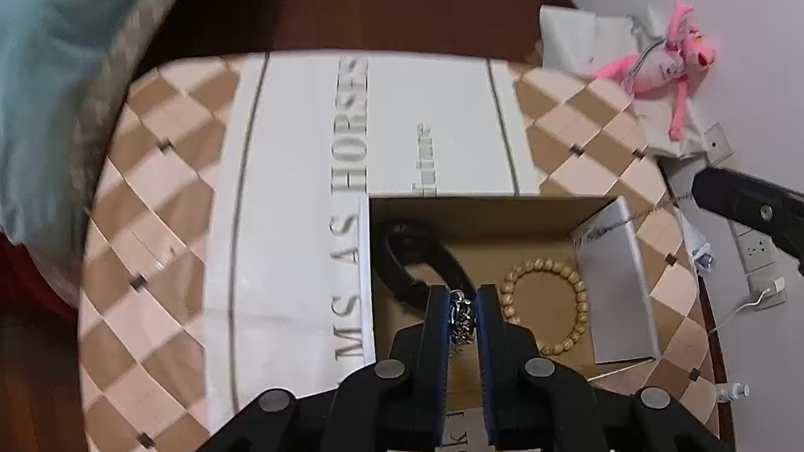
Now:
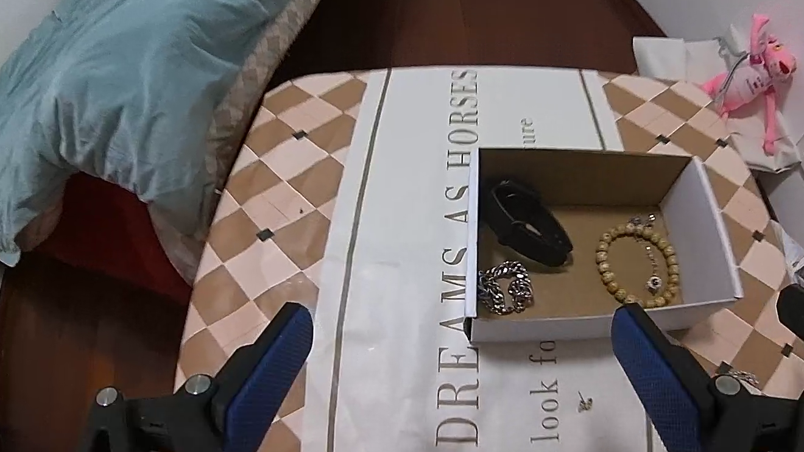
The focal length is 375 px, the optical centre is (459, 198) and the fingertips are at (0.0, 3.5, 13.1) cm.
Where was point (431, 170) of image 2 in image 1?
[313, 195]
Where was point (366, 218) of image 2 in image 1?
[244, 259]
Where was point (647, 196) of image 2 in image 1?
[557, 226]
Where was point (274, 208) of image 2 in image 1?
[143, 246]
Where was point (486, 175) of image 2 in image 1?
[377, 221]
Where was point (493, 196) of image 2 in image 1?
[387, 248]
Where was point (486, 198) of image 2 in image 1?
[379, 251]
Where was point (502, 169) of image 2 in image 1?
[396, 214]
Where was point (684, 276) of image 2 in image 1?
[592, 315]
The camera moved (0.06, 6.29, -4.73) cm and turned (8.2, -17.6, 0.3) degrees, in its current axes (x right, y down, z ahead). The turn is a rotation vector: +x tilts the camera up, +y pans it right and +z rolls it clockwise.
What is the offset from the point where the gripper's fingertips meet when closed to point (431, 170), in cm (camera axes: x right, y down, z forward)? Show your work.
In image 1: (313, 195)
Lens distortion: small
Corrected for the turn = (313, 195) rotated by (-8.2, 17.6, -0.3) degrees = (435, 248)
Parallax in y = 248 − 170 = 78 px
Pixels from centre = 248 − 198 = 50 px
Depth = (focal length × move down − pixels from centre × move ahead) / parallax = (375 × 6.29 − 50 × (-4.73)) / 78 = (2358.75 − (-236.5)) / 78 = 2595.25 / 78 = 33.3 cm
Right of the camera = (x − centre x) × depth / focal length = (431 − 459) × 33.3 / 375 = -2.5 cm
Down from the camera = (y − centre y) × depth / focal length = (170 − 198) × 33.3 / 375 = -2.5 cm
From the fingertips = (right, down, depth) − fingertips = (-2.5, -2.5, 33.3) − (0.0, 3.5, 13.1) = (-2.5, -6.0, 20.2) cm
Would closing now pinch that exact spot? no
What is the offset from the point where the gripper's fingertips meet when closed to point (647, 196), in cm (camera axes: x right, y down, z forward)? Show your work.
In image 1: (557, 226)
Lens distortion: large, but it mostly cancels out here
Corrected for the turn = (557, 226) rotated by (-8.2, 17.6, -0.3) degrees = (700, 289)
Parallax in y = 289 − 196 = 93 px
Pixels from centre = 289 − 198 = 91 px
Depth = (focal length × move down − pixels from centre × move ahead) / parallax = (375 × 6.29 − 91 × (-4.73)) / 93 = (2358.75 − (-430.43)) / 93 = 2789.18 / 93 = 30.0 cm
Right of the camera ≈ 16.5 cm
Down from the camera ≈ -0.2 cm
From the fingertips = (right, down, depth) − fingertips = (16.5, -0.2, 30.0) − (0.0, 3.5, 13.1) = (16.5, -3.7, 16.9) cm
Would closing now pinch that exact spot? no
